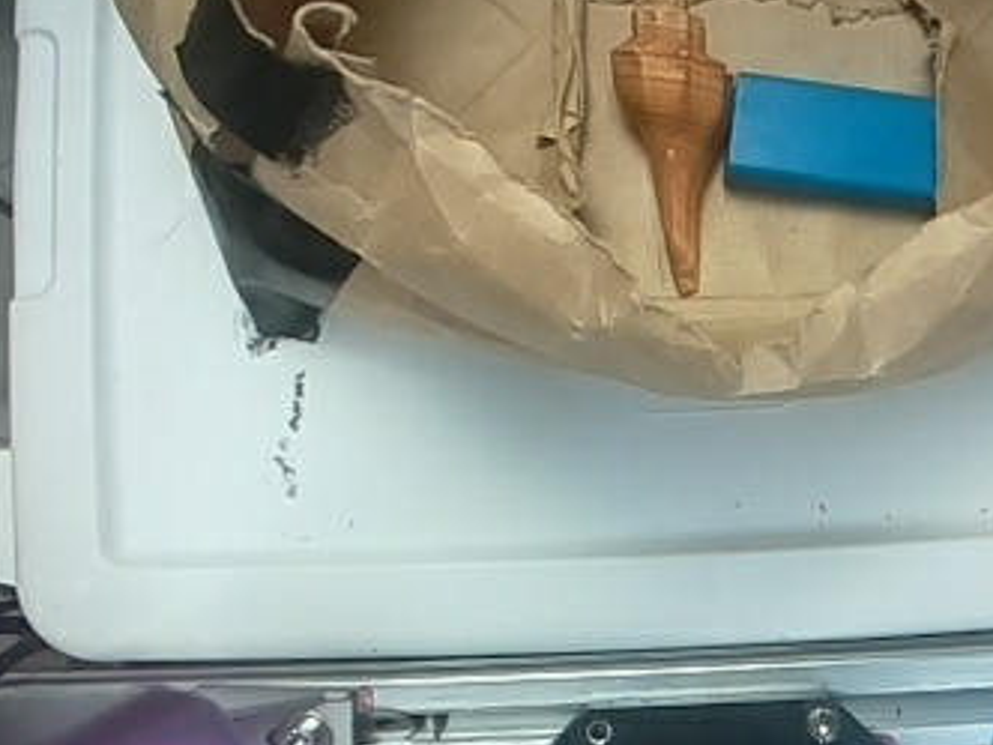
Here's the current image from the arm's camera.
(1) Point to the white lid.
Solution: (698, 507)
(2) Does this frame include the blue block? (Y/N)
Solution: Y
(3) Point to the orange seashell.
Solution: (668, 115)
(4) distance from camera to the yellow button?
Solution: Can't see any yellow button
